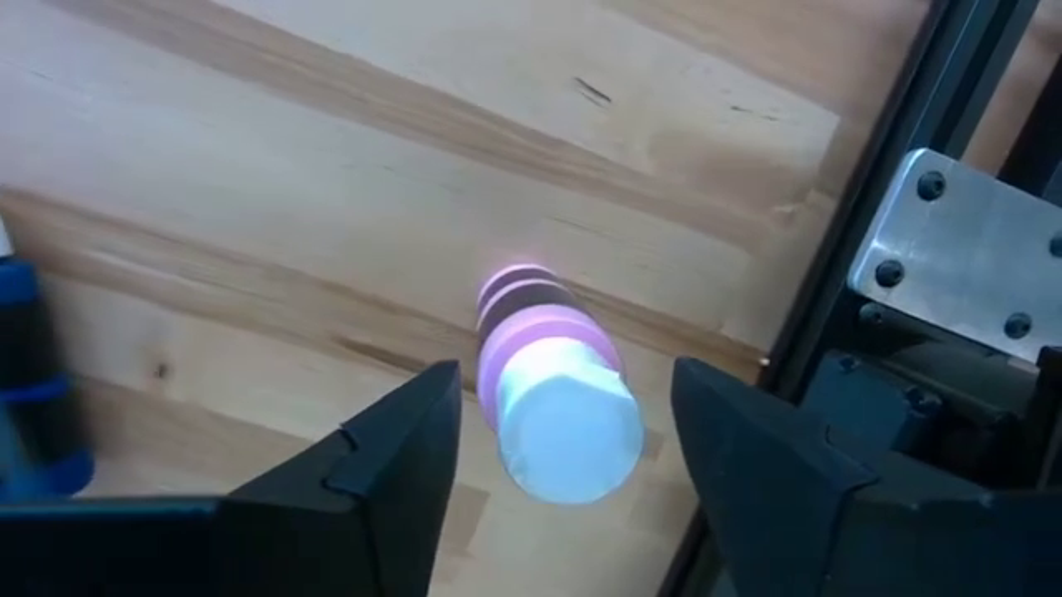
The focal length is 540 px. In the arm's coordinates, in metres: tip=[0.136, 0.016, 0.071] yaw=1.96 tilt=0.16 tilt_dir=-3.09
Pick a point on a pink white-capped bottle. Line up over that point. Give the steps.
Pink white-capped bottle: pixel (555, 407)
Spot straight below the gripper: (581, 385)
Gap right in the picture: about -0.007 m
Gap up in the picture: about 0.002 m
Picture right, in the arm's axes = (cos(yaw), sin(yaw)) = (cos(1.96), sin(1.96)) = (-0.379, 0.925)
Picture up, in the arm's axes = (-sin(yaw), cos(yaw)) = (-0.925, -0.379)
Move = gap right * picture right + gap up * picture up = -0.007 * (-0.379, 0.925) + 0.002 * (-0.925, -0.379) = (0.001, -0.007) m
Target = tip + move = (0.136, 0.016) + (0.001, -0.007) = (0.137, 0.009) m
Length of the move = sqrt(0.001^2 + (-0.007)^2) = 0.007 m
Lined up already (within 0.02 m)? 0.007 < 0.02, so yes
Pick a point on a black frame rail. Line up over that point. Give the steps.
Black frame rail: pixel (863, 315)
Spot straight below the gripper: (581, 385)
Gap right in the picture: about 0.103 m
Gap up in the picture: about -0.003 m
Picture right, in the arm's axes = (cos(yaw), sin(yaw)) = (cos(1.96), sin(1.96)) = (-0.379, 0.925)
Picture up, in the arm's axes = (-sin(yaw), cos(yaw)) = (-0.925, -0.379)
Move = gap right * picture right + gap up * picture up = 0.103 * (-0.379, 0.925) + (-0.003) * (-0.925, -0.379) = (-0.036, 0.096) m
Target = tip + move = (0.136, 0.016) + (-0.036, 0.096) = (0.100, 0.112) m
Length of the move = sqrt((-0.036)^2 + 0.096^2) = 0.103 m
Lined up already (within 0.02 m)? 0.103 >= 0.02, so no
